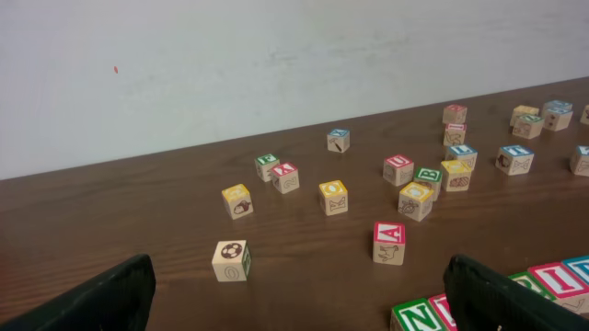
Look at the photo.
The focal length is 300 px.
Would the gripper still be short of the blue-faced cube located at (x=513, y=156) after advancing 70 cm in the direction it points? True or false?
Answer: False
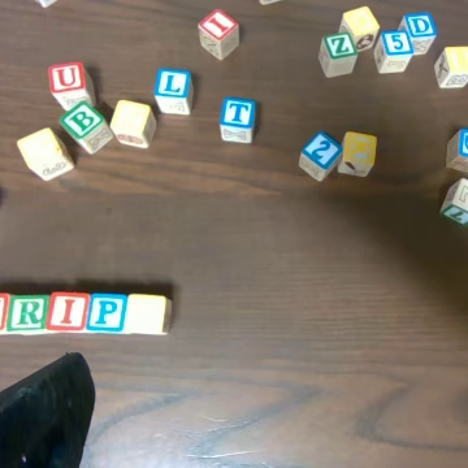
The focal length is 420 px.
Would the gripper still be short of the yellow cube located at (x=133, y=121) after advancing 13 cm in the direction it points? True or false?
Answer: True
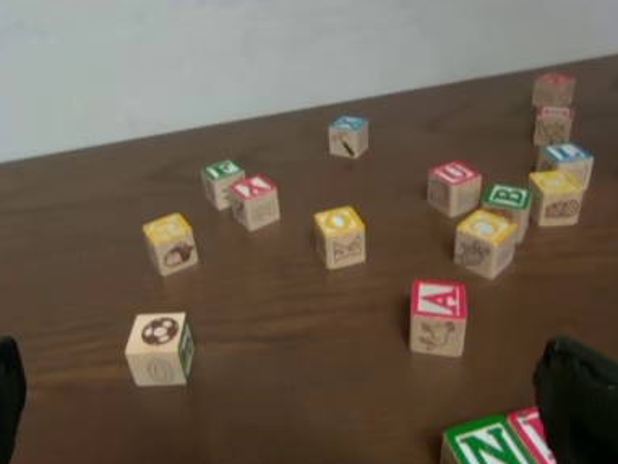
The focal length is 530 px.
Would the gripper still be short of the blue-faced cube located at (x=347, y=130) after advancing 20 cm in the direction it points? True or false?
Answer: True
